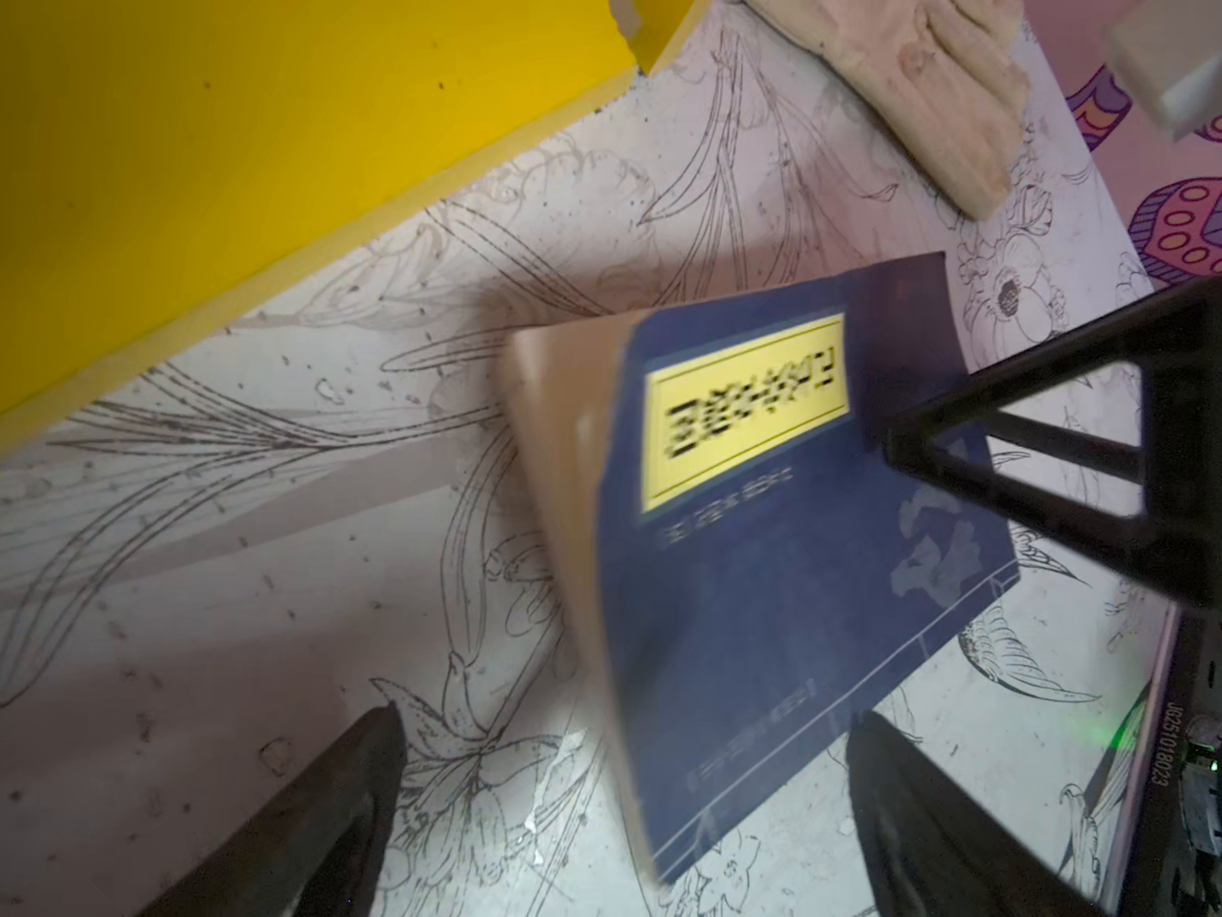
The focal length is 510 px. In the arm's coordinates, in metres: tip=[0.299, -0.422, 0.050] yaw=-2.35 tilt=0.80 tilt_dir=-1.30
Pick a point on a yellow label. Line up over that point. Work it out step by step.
Yellow label: pixel (751, 396)
Where the gripper would land: (549, 699)
Gap right in the image ≈ 0.044 m
Gap up in the image ≈ 0.070 m
Image right, in the arm's axes = (cos(yaw), sin(yaw)) = (cos(-2.35), sin(-2.35)) = (-0.703, -0.711)
Image up, in the arm's axes = (-sin(yaw), cos(yaw)) = (0.711, -0.703)
Move = gap right × image right + gap up × image up = 0.044 × (-0.703, -0.711) + 0.070 × (0.711, -0.703) = (0.019, -0.080) m
Goal = tip + move = (0.299, -0.422) + (0.019, -0.080) = (0.318, -0.502) m
Length of the move = √(0.019² + (-0.080)²) = 0.082 m
Lined up to begin with (within 0.02 m)? 0.082 ≥ 0.02, so no
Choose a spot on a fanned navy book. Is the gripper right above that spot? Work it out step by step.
Fanned navy book: pixel (766, 575)
Where the gripper would land: (549, 699)
Gap right in the image ≈ 0.058 m
Gap up in the image ≈ 0.027 m
Image right, in the arm's axes = (cos(yaw), sin(yaw)) = (cos(-2.35), sin(-2.35)) = (-0.703, -0.711)
Image up, in the arm's axes = (-sin(yaw), cos(yaw)) = (0.711, -0.703)
Move = gap right × image right + gap up × image up = 0.058 × (-0.703, -0.711) + 0.027 × (0.711, -0.703) = (-0.022, -0.060) m
Goal = tip + move = (0.299, -0.422) + (-0.022, -0.060) = (0.277, -0.482) m
Length of the move = √((-0.022)² + (-0.060)²) = 0.064 m
Lined up (within 0.02 m)? 0.064 ≥ 0.02, so no
